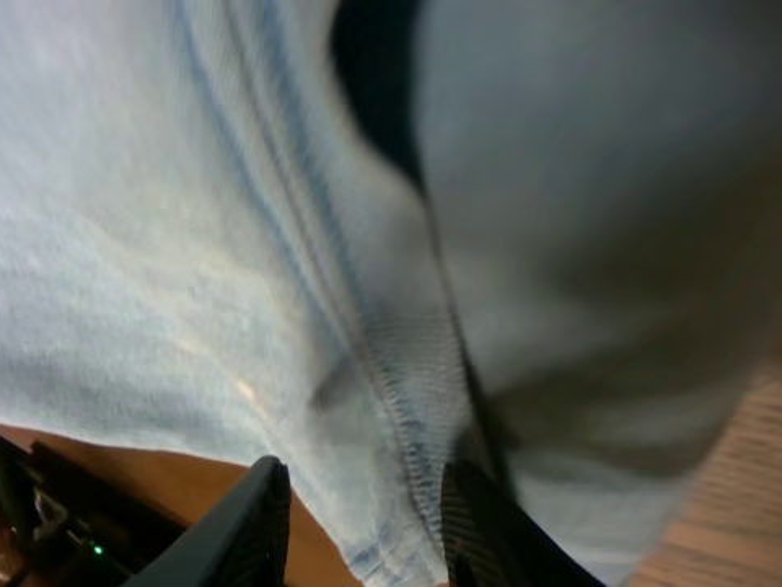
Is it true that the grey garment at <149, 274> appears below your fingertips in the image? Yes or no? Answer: No.
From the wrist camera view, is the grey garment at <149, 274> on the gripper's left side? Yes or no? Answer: Yes.
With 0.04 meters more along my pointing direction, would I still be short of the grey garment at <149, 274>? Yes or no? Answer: No.
